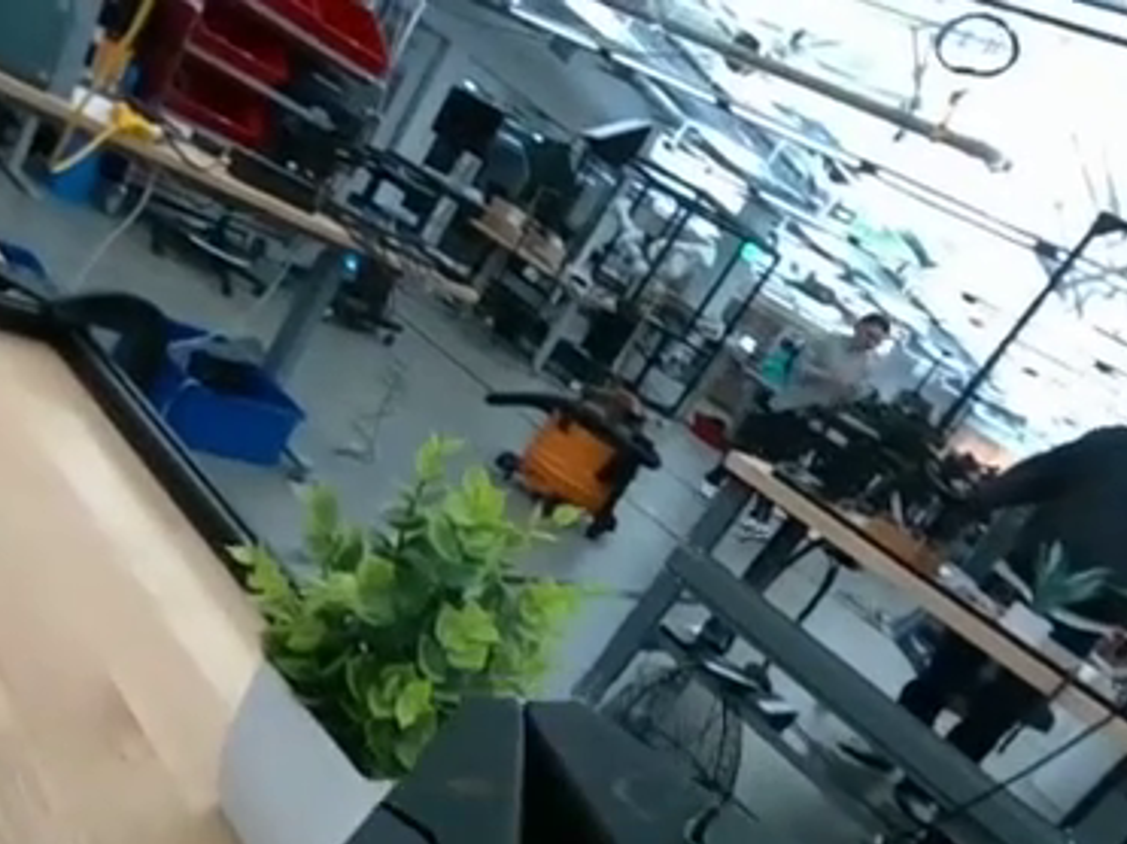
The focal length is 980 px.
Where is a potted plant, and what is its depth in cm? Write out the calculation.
Pixel: (1067, 587)
Edges: (1027, 643), (1071, 570)
Size in pixels = √((1071 - 1027)² + (643 - 570)²) = 85 px
Real size ≈ 18.7 cm
Depth = focal length · real size / size in pixels = 980 · 18.7 / 85 = 215.6 cm
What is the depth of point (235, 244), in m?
3.919
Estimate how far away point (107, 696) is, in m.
0.393
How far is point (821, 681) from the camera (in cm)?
234.9
